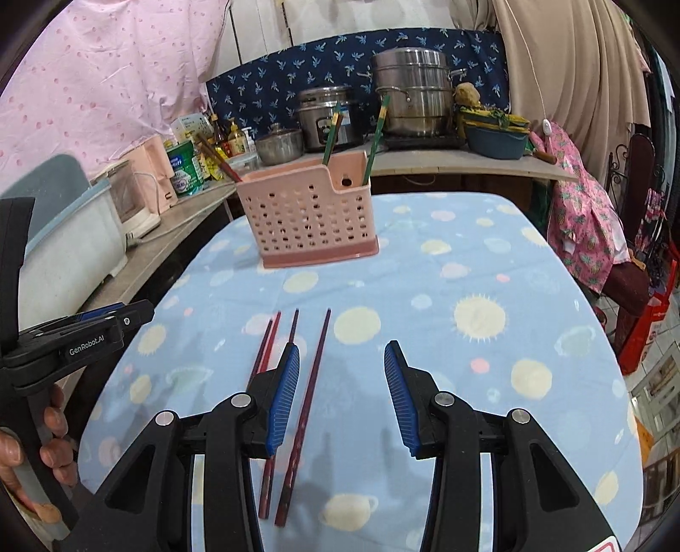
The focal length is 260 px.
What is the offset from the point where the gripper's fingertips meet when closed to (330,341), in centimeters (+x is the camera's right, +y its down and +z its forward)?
(-1.4, 2.3, 14.8)

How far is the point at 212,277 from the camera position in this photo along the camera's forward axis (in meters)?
0.426

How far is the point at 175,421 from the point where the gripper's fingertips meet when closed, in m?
0.086

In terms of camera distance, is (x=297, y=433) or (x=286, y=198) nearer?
(x=297, y=433)

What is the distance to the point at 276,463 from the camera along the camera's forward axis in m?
0.180

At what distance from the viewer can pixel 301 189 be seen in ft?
1.058

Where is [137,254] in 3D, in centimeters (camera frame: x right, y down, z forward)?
(-44.2, -6.6, 44.3)

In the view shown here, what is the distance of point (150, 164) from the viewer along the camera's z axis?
56.8cm

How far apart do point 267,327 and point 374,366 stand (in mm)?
138

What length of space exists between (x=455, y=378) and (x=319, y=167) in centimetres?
27.9

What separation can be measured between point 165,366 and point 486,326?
1.298 feet

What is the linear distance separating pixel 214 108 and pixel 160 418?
4.846 ft

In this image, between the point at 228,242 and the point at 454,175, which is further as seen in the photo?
the point at 454,175

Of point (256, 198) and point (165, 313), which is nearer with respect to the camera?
point (256, 198)

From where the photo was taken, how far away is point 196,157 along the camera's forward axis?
2.529 feet

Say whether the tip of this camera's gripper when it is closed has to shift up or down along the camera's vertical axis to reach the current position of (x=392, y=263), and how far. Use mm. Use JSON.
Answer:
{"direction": "up", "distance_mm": 66}

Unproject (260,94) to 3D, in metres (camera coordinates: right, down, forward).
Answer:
(-0.389, -0.913, 0.975)

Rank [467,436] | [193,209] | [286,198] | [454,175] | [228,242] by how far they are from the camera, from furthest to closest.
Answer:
[454,175] > [193,209] > [228,242] > [286,198] > [467,436]

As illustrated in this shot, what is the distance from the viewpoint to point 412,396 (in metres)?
0.081

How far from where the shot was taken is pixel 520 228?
37.7 cm

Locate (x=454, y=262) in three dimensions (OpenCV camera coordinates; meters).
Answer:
(0.155, -0.032, 0.339)

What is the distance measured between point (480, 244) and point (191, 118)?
4.244 ft

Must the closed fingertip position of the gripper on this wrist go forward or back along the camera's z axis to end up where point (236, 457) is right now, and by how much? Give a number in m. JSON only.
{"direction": "back", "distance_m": 0.076}

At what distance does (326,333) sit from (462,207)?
0.377 meters

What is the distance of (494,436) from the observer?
0.062 metres

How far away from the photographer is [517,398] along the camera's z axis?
180mm

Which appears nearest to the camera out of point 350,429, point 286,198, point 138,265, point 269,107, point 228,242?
point 350,429
